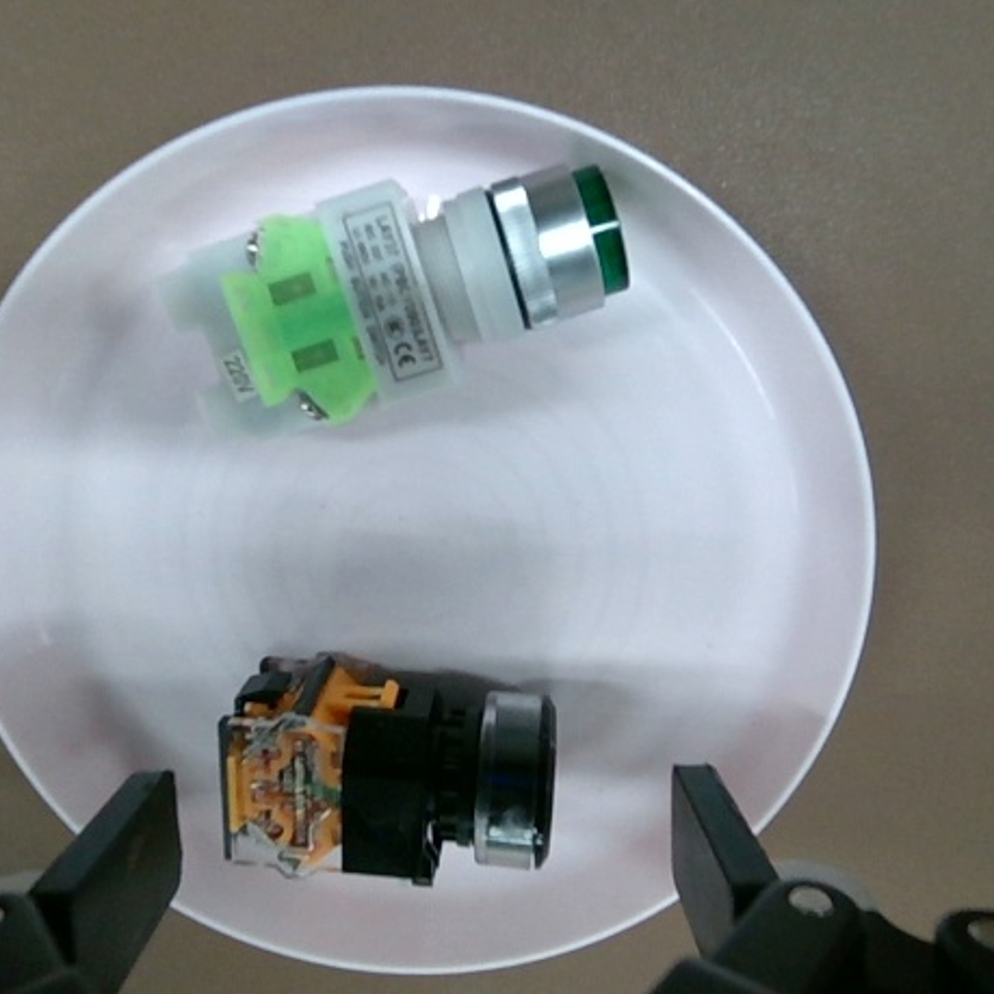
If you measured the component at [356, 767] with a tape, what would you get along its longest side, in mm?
66 millimetres

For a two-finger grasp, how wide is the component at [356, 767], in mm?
39 millimetres

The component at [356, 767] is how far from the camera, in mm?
164 millimetres

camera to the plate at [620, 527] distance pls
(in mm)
179 millimetres

